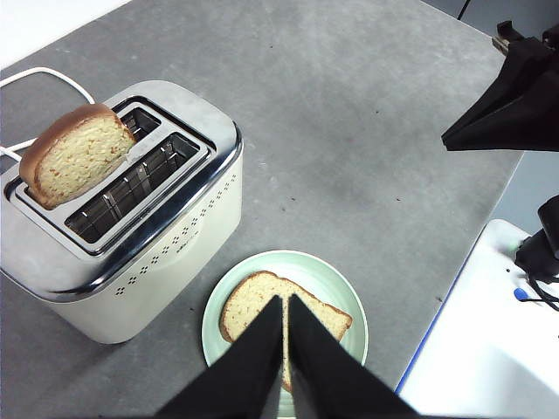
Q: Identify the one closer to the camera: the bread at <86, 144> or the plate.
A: The bread is closer.
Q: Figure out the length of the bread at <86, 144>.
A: Maybe 10.5 cm.
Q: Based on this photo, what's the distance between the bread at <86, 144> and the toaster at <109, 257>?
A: I'd say 11.2 cm.
